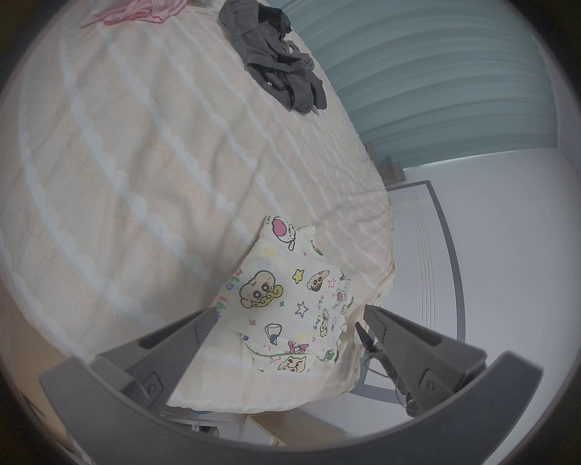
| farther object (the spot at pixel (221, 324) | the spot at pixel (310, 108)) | The spot at pixel (310, 108) |
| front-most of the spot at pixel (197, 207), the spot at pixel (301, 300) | The spot at pixel (197, 207) |
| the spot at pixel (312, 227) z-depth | 265 millimeters |
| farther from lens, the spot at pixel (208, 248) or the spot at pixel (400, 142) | The spot at pixel (400, 142) |
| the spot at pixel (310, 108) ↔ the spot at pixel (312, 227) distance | 359 millimeters |
